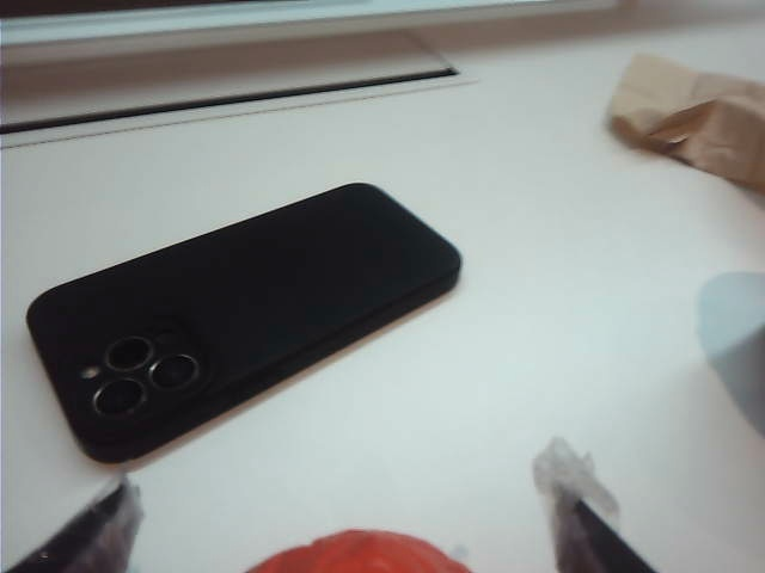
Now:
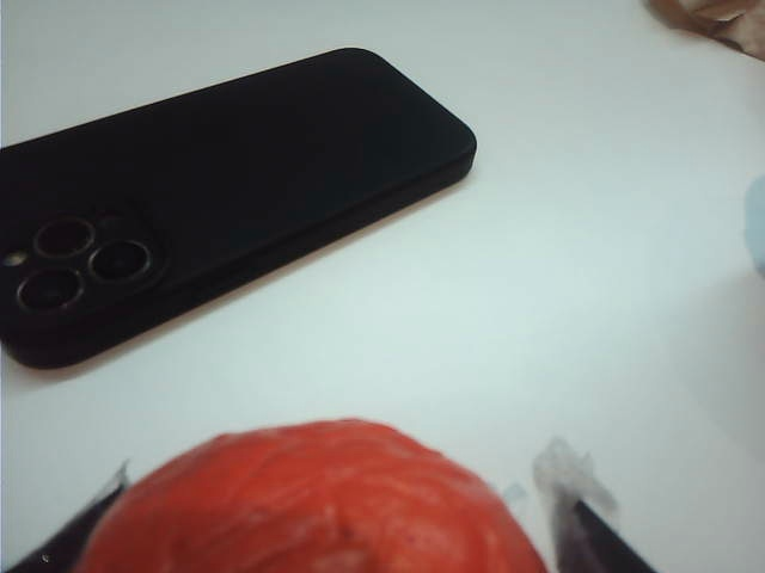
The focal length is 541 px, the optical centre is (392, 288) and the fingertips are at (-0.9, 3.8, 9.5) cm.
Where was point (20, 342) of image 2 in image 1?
[97, 441]
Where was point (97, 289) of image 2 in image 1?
[157, 396]
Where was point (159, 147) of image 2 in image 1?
[202, 275]
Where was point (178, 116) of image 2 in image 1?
[216, 248]
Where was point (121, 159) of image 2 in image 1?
[171, 286]
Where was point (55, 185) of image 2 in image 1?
[120, 310]
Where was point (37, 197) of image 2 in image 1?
[106, 320]
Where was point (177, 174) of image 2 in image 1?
[217, 297]
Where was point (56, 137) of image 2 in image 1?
[116, 270]
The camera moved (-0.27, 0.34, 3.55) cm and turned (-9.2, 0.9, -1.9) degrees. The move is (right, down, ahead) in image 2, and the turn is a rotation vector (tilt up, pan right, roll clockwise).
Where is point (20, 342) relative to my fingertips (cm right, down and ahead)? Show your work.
In image 1: (97, 441)
Lens distortion: small
Without the rotation = (97, 441) rotated by (9.2, -0.9, 1.9) degrees = (92, 342)
Parallax in x = 92 - 20 = 72 px
Pixels from centre = 92 - 392 = -300 px
Depth = (focal length * move right - pixels from centre * move ahead) / parallax = (541 * (-0.27) - (-300) * 3.55) / 72 = (-146.07 - (-1065)) / 72 = 918.93 / 72 = 12.8 cm
Right of the camera = (x - centre x) * depth / focal length = (20 - 392) * 12.8 / 541 = -8.8 cm
Down from the camera = (y - centre y) * depth / focal length = (342 - 288) * 12.8 / 541 = 1.3 cm
From the fingertips = (right, down, depth) - fingertips = (-8.8, 1.3, 12.8) - (-0.9, 3.8, 9.5) = (-7.9, -2.5, 3.3) cm
Is that point where the fingertips would close? no
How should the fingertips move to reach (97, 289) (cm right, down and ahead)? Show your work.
In image 1: (157, 396)
Lens distortion: small
Without the rotation = (157, 396) rotated by (9.2, -0.9, 1.9) degrees = (149, 300)
Parallax in x = 149 - 97 = 52 px
Pixels from centre = 149 - 392 = -243 px
Depth = (focal length * move right - pixels from centre * move ahead) / parallax = (541 * (-0.27) - (-243) * 3.55) / 52 = (-146.07 - (-862.65)) / 52 = 716.58 / 52 = 13.8 cm
Right of the camera = (x - centre x) * depth / focal length = (97 - 392) * 13.8 / 541 = -7.5 cm
Down from the camera = (y - centre y) * depth / focal length = (289 - 288) * 13.8 / 541 = 0.0 cm
From the fingertips = (right, down, depth) - fingertips = (-7.5, 0.0, 13.8) - (-0.9, 3.8, 9.5) = (-6.6, -3.8, 4.3) cm
Is that point where the fingertips would close? no
